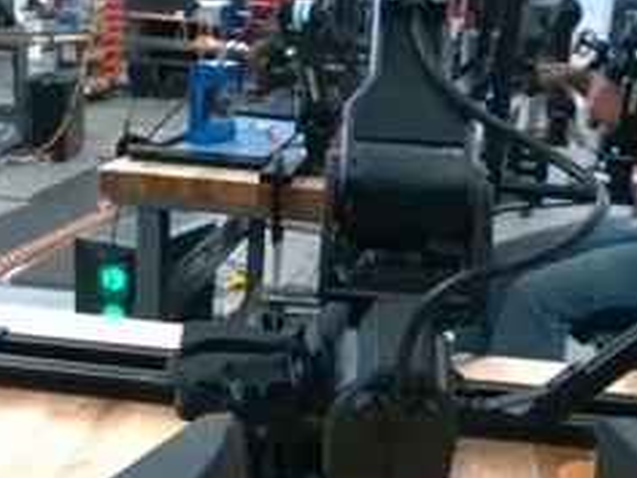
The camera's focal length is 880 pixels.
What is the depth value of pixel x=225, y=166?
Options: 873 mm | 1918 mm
1918 mm
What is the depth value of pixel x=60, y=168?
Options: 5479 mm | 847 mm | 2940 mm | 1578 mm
5479 mm
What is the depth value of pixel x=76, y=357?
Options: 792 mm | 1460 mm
792 mm
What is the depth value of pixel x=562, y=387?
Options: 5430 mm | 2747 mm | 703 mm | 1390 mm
703 mm
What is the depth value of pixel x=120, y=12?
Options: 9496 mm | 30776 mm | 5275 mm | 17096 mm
5275 mm
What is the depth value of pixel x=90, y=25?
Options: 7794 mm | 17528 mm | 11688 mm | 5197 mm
5197 mm
